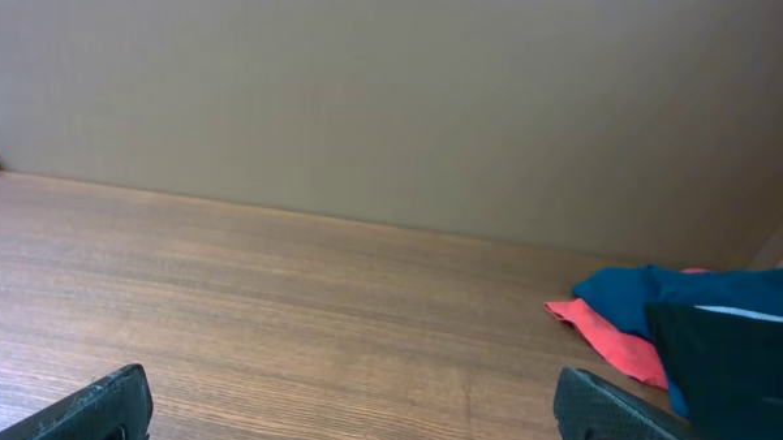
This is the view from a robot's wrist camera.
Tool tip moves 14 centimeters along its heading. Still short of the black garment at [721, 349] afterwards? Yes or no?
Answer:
yes
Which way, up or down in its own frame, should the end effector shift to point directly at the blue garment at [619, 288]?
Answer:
To aim directly at the blue garment at [619, 288], the end effector must shift, in its own frame, down.
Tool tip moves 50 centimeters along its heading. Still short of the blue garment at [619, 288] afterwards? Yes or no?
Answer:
no
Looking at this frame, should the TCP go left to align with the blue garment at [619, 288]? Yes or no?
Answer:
no
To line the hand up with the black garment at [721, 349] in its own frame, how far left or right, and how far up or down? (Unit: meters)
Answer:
The gripper should go 0.296 meters to the right and 0.161 meters down.
